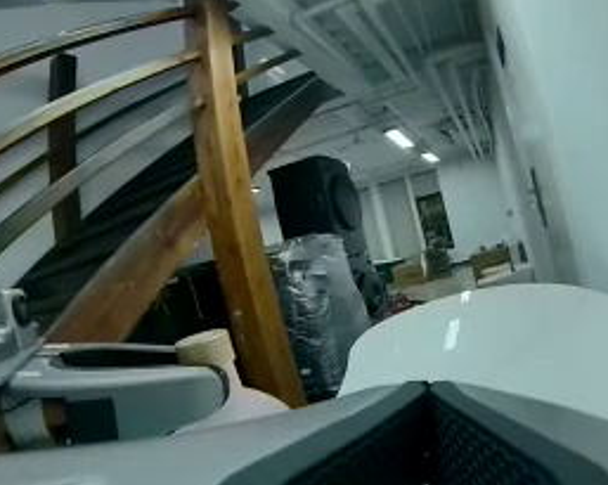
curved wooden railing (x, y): (233, 204)
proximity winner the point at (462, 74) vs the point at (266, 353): The point at (266, 353).
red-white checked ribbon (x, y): Can't see any red-white checked ribbon.
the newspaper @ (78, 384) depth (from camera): Can't see any newspaper.
